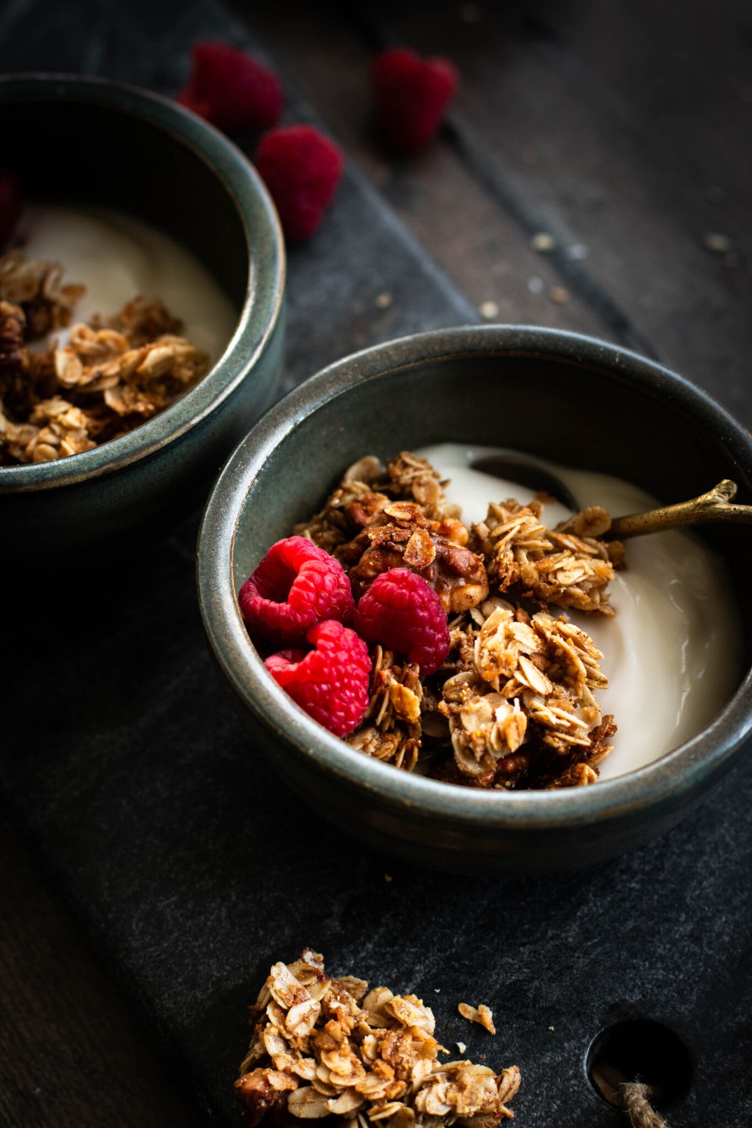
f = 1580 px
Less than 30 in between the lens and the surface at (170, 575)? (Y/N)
Y
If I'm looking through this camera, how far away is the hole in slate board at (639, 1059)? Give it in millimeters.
About 329 mm.
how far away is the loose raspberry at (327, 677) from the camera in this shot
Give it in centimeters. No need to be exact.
I'd say 30 cm.
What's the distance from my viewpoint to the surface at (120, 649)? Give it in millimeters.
Roughly 373 mm.
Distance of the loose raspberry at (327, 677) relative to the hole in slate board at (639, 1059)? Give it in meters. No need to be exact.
Somewhere around 0.11 m.
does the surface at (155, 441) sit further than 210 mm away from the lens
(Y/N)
Y
